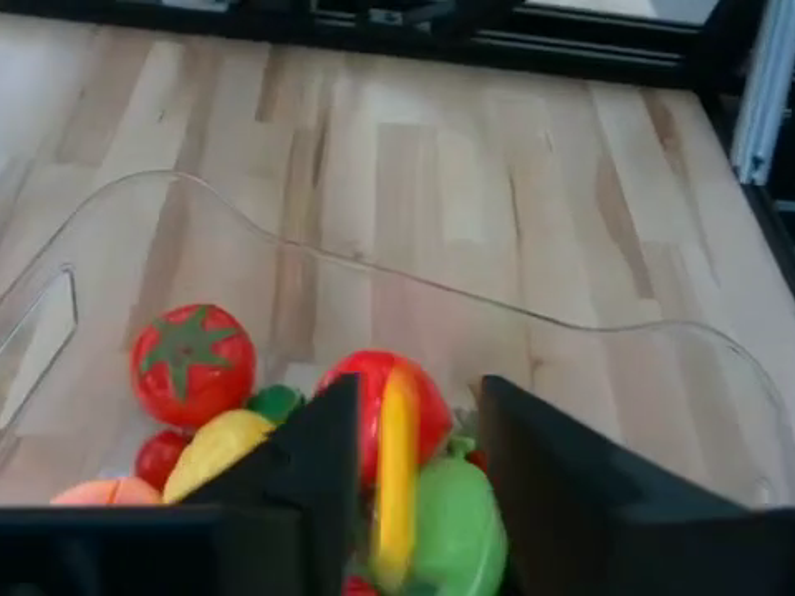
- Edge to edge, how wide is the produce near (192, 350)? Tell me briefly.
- Roughly 0.051 m.
